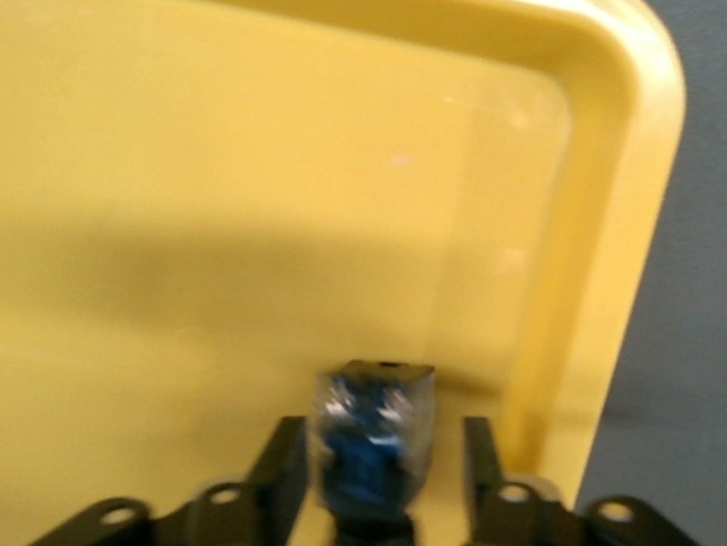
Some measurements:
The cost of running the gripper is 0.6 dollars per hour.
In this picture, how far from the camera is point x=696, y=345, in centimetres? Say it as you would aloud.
nineteen centimetres
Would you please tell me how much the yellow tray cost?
Sorry, the photo can't show that.
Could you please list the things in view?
A yellow tray, a shiny dark blue and black object, black gripper fingers, and a grey surface.
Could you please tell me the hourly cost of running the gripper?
The gripper costs 0.6 dollars per hour to run.
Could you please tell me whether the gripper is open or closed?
It looks open.
